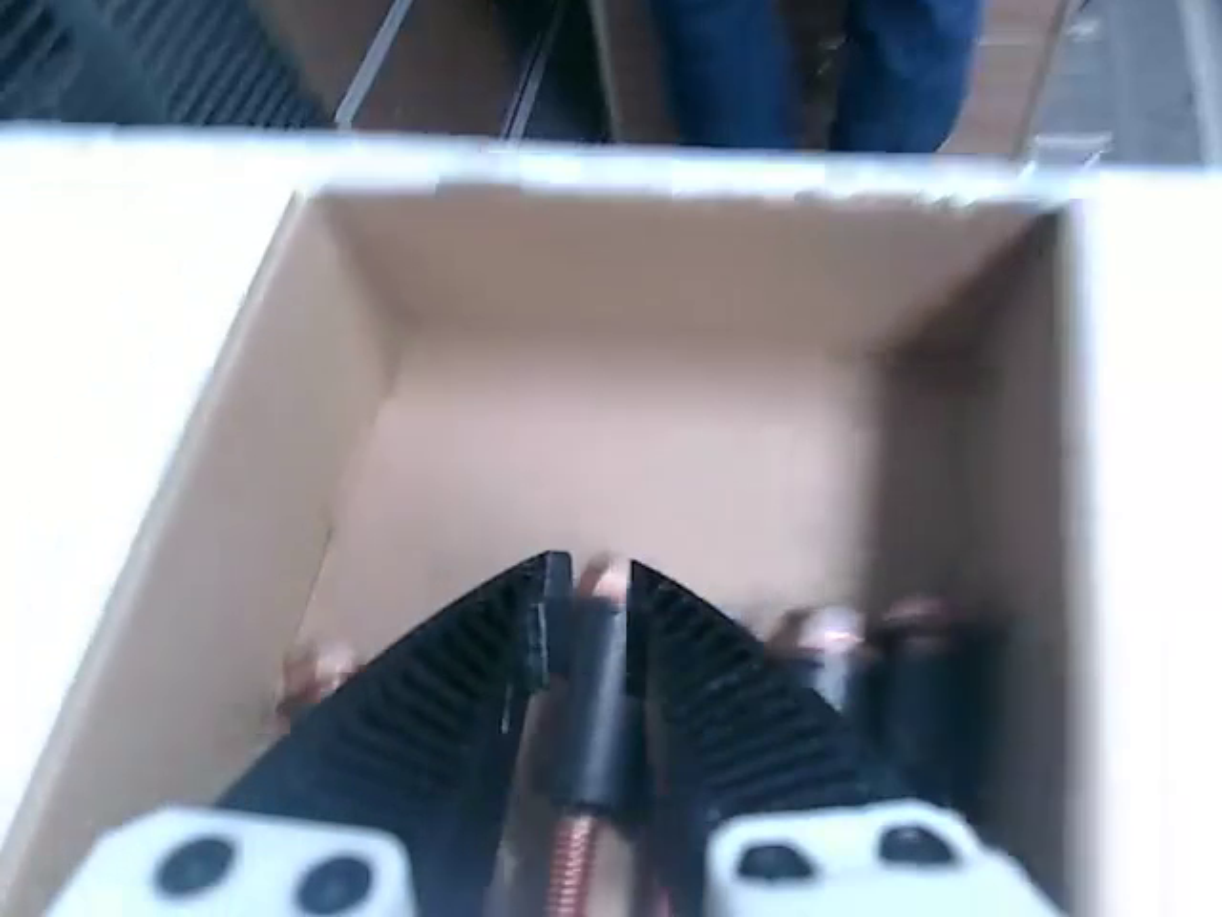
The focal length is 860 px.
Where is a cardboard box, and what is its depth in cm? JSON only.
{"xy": [791, 402], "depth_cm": 19.4}
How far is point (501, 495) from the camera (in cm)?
19.4
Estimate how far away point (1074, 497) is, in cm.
12.2
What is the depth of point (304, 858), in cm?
7.3
